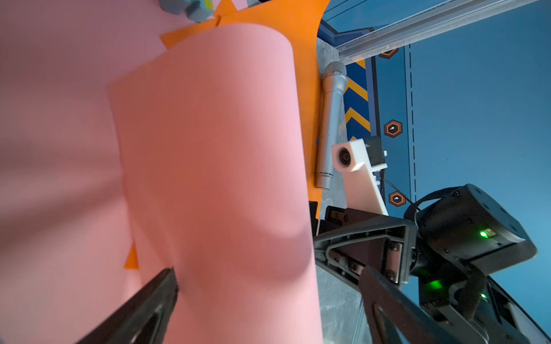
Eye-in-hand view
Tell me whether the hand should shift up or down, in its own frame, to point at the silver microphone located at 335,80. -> up
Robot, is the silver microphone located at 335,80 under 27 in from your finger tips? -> yes
